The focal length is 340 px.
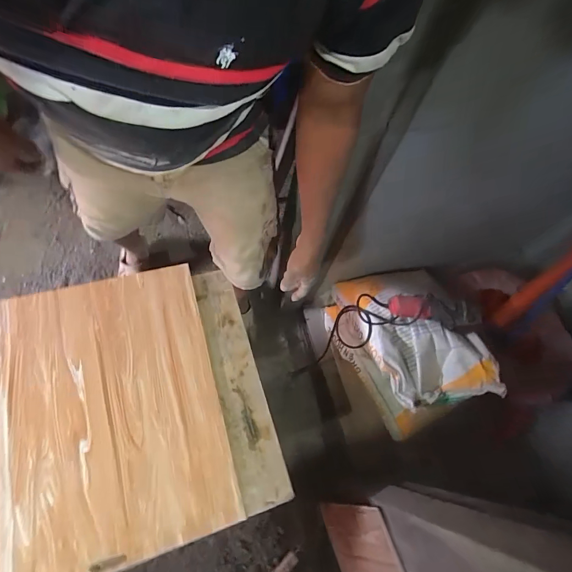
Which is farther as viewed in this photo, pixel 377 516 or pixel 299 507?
pixel 299 507

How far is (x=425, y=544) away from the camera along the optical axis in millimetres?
625

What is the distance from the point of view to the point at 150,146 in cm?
39.7

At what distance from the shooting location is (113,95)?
1.051 feet

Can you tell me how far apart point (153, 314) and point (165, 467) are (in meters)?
0.358

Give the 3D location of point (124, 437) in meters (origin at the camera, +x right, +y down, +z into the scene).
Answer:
(-0.357, 0.334, 0.747)

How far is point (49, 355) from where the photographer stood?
0.795m

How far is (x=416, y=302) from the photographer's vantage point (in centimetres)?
108.6

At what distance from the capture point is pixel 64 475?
70.1 centimetres

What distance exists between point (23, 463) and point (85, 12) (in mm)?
840

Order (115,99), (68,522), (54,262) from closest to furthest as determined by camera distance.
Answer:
(115,99), (68,522), (54,262)

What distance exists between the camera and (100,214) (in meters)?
0.772

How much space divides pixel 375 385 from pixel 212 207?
812 millimetres

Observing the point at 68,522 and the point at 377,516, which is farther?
the point at 377,516

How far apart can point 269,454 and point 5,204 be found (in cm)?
149.9

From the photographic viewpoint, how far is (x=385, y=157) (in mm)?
649

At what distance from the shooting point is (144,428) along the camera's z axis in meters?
0.761

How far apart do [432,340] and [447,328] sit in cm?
6.4

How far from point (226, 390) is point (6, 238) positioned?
1195 millimetres

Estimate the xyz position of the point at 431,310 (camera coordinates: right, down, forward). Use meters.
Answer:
(0.454, 0.076, 1.057)

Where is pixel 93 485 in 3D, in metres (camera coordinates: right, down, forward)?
(-0.398, 0.413, 0.702)

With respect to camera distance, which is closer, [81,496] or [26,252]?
[81,496]

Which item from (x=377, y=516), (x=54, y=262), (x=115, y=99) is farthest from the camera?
(x=54, y=262)
